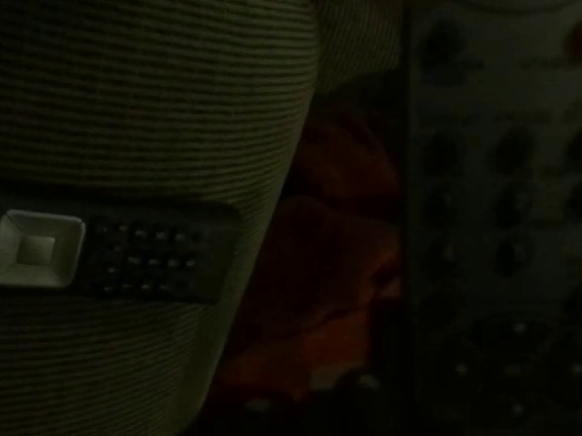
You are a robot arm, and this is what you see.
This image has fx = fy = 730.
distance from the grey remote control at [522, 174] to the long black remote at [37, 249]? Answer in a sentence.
The distance is about 230mm.
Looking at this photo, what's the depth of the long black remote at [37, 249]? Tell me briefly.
313mm or so.
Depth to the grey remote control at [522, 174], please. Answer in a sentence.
I'd estimate 140mm.
